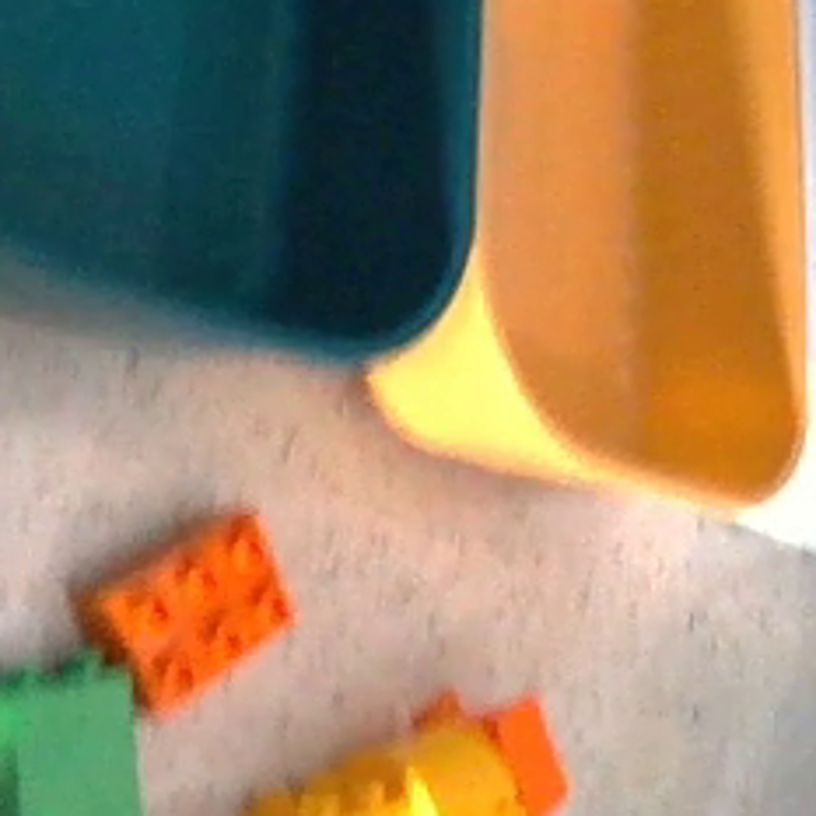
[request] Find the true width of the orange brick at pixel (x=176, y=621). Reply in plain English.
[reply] The orange brick at pixel (x=176, y=621): about 0.030 metres.
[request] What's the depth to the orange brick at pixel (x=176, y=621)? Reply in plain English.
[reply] The depth is 0.315 metres.
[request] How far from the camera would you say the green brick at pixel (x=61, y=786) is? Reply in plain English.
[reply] Roughly 0.293 metres from the viewpoint.
